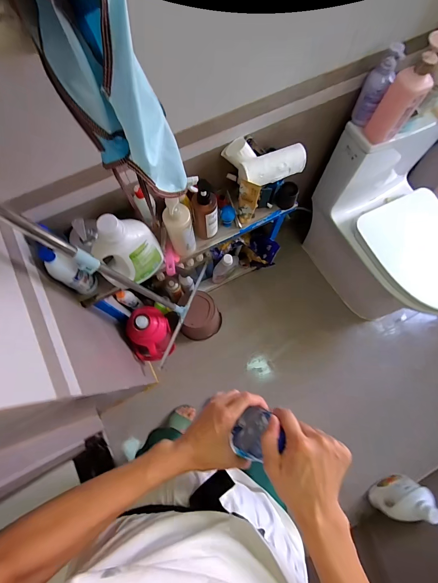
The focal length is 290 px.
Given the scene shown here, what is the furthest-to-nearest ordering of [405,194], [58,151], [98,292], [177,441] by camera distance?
1. [405,194]
2. [98,292]
3. [58,151]
4. [177,441]

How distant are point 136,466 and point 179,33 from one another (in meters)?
0.809

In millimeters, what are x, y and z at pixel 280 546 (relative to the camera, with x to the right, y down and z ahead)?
(87, 363, 407)

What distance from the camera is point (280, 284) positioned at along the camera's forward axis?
1641 mm

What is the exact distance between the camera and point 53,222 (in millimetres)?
701

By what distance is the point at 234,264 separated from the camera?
1.259 metres

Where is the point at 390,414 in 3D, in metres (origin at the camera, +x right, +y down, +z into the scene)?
(0.895, 0.643, 1.500)

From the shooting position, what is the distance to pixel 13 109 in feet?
1.608

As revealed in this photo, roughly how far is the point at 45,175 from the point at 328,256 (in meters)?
1.268

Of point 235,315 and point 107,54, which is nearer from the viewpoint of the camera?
point 107,54

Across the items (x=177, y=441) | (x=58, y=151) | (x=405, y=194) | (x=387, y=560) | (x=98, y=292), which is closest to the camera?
(x=177, y=441)

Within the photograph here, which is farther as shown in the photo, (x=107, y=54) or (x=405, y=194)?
(x=405, y=194)

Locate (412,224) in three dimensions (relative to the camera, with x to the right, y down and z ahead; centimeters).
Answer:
(77.9, -27.1, 115.5)

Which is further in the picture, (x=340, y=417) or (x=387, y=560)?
(x=340, y=417)

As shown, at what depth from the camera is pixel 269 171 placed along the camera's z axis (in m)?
0.758

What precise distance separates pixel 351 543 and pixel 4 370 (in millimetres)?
583

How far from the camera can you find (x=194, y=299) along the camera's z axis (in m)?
1.200

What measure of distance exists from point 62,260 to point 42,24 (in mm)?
515

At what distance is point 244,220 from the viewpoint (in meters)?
0.889

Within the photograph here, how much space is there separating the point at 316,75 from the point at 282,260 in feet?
3.165

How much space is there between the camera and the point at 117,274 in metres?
0.752

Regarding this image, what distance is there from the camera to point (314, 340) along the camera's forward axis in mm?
1684

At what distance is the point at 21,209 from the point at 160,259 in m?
0.344
